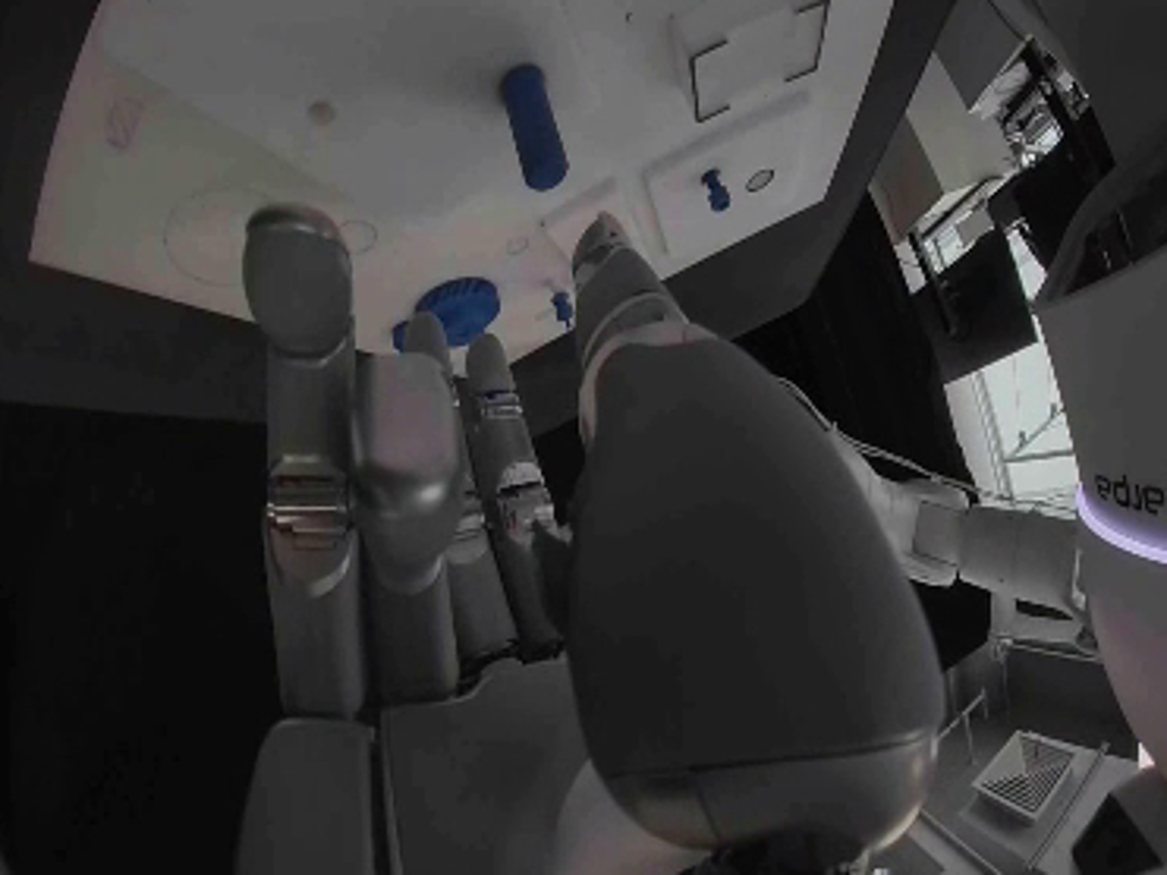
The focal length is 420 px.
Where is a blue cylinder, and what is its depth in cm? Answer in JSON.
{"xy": [542, 155], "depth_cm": 13.3}
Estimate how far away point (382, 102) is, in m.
0.122
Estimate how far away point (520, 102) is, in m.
0.134
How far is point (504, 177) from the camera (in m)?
0.183
